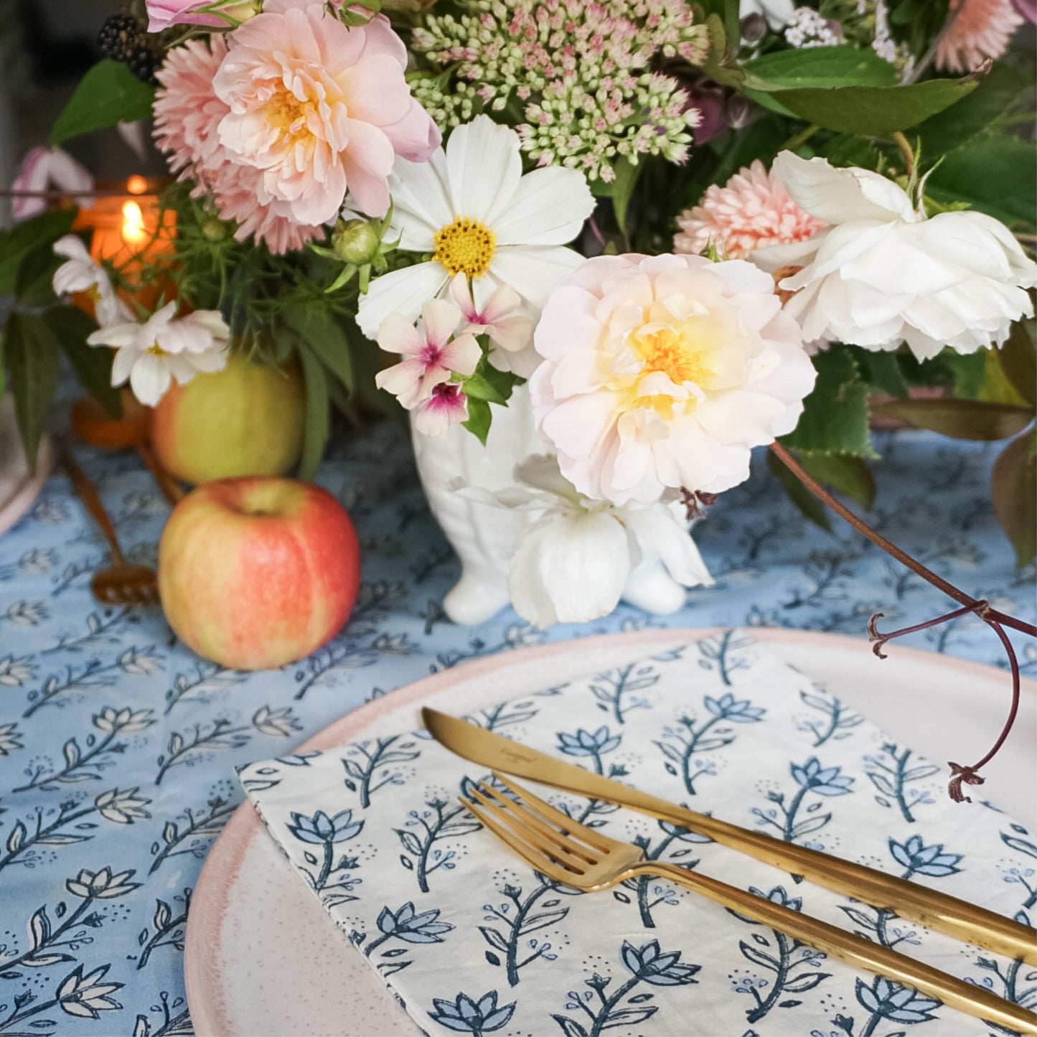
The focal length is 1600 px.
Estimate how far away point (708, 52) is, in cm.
50.4
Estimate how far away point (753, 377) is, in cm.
43.9
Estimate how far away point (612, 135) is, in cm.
49.4
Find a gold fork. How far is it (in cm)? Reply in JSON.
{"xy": [119, 570], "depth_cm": 65.3}
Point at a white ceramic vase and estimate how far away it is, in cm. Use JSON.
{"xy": [502, 524], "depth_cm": 60.5}
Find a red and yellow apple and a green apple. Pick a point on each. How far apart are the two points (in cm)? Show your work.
Red and yellow apple: at (258, 571), depth ≈ 57.9 cm
Green apple: at (231, 422), depth ≈ 70.3 cm
Offset across the image ≈ 6.9 cm
Depth offset = 70.3 - 57.9 = 12.4 cm
Total distance = √(offset across the image² + depth offset²) = √(6.9² + 12.4²) = 14.2 cm
